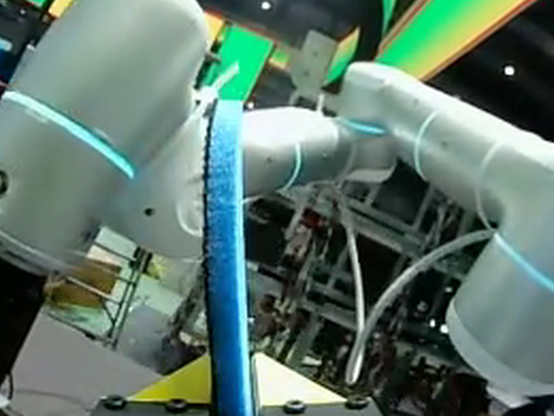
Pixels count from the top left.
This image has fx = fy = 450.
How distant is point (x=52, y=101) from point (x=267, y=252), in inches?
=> The distance is about 85.6 inches.
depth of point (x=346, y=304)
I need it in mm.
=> Point (x=346, y=304) sits about 2279 millimeters away.
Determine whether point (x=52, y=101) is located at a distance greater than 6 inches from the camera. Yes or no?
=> yes
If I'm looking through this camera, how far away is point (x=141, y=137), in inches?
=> It's about 9.9 inches away.
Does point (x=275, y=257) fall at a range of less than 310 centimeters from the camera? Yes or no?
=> yes
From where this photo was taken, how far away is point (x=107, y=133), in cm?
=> Estimated at 23.0 centimeters.
